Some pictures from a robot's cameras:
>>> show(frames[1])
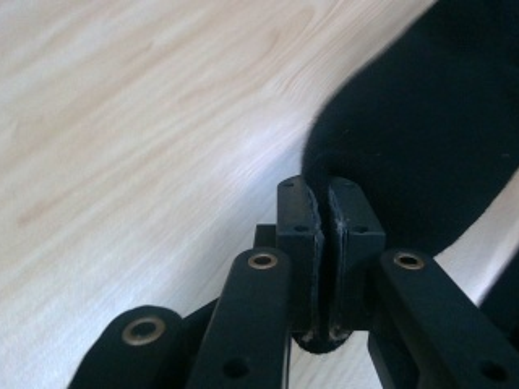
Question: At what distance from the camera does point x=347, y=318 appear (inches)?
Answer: 3 inches

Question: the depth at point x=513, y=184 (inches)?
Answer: 8 inches

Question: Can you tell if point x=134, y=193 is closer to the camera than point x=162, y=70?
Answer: Yes

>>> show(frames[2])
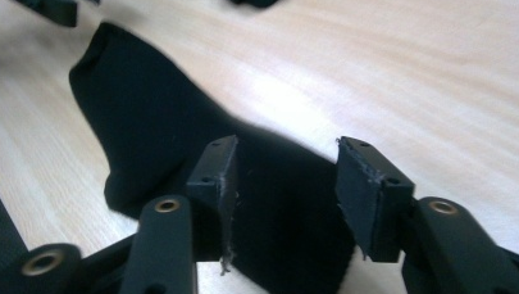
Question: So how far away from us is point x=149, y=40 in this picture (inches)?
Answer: 10 inches

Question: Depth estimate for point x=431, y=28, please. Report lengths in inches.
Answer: 8 inches

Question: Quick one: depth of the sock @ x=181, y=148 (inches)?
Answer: 7 inches

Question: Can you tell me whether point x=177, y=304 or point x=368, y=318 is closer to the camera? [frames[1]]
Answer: Point x=368, y=318

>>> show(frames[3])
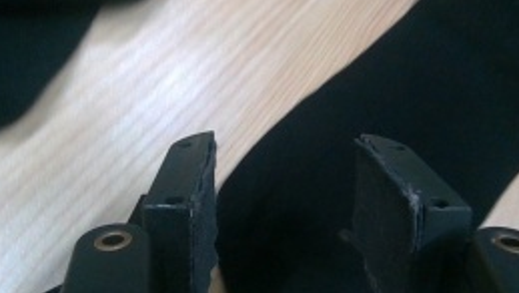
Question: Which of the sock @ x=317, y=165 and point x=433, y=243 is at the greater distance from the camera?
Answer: The sock @ x=317, y=165

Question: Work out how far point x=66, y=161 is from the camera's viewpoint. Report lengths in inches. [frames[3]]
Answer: 5 inches

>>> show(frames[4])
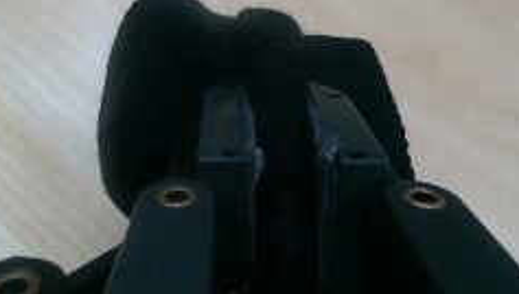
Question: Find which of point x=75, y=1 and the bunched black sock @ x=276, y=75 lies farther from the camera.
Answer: Point x=75, y=1

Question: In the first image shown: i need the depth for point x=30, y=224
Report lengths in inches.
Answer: 8 inches

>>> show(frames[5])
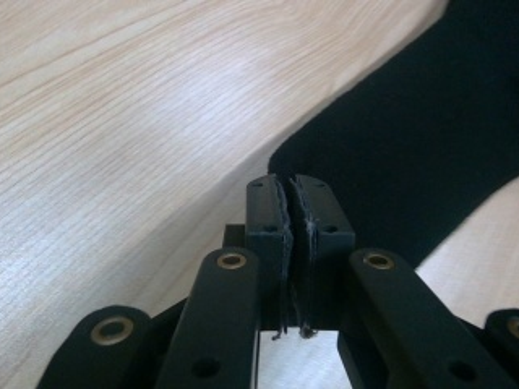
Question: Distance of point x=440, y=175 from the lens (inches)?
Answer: 6 inches

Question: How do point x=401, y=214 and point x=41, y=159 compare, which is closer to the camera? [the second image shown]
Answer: Point x=401, y=214

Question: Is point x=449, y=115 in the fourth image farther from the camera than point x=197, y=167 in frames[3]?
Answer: Yes

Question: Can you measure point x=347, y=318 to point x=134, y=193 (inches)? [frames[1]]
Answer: 6 inches

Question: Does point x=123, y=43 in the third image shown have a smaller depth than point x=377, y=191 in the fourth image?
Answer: No

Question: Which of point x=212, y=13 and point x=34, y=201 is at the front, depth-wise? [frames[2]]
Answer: Point x=34, y=201

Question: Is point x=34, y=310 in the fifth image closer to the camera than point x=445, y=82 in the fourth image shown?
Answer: Yes

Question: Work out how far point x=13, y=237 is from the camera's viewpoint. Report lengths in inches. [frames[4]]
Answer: 6 inches

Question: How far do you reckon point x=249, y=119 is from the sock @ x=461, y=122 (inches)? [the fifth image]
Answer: 4 inches

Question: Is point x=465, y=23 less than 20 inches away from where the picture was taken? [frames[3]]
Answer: Yes

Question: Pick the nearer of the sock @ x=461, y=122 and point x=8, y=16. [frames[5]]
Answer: Point x=8, y=16

